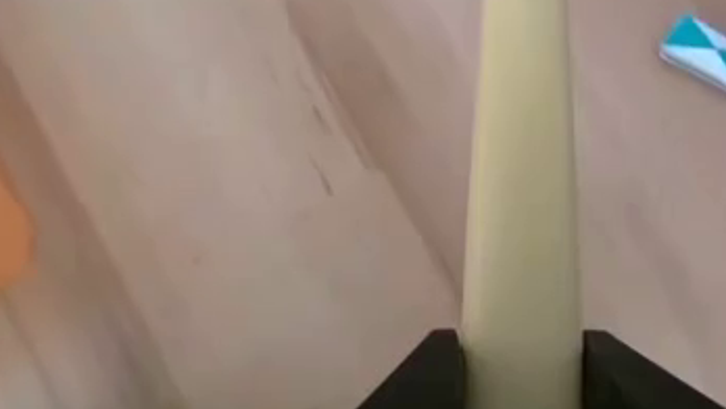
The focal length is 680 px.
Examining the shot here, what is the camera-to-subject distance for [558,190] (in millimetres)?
98

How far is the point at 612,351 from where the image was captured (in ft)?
0.293

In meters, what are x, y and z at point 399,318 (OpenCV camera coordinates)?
(0.014, 0.042, 0.248)

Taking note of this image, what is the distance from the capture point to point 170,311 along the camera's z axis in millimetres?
274

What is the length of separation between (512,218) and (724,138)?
6.28 inches

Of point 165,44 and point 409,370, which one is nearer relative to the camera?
point 409,370

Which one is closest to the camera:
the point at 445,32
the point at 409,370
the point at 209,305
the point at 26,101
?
the point at 409,370

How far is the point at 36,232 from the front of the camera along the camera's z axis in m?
0.292

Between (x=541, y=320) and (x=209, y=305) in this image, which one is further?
(x=209, y=305)

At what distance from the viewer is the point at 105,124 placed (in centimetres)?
28.5

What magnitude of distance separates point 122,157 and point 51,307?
0.223 ft

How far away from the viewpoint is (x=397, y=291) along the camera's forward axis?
0.249 metres

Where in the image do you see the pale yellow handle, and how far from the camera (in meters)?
(522, 391), 0.094 meters

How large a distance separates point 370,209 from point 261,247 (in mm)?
45

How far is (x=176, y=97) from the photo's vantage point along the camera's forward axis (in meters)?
0.277

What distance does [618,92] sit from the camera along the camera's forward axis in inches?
9.02

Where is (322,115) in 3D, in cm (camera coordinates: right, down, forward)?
(-1.4, -3.3, 26.0)

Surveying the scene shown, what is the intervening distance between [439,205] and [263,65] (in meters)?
0.086
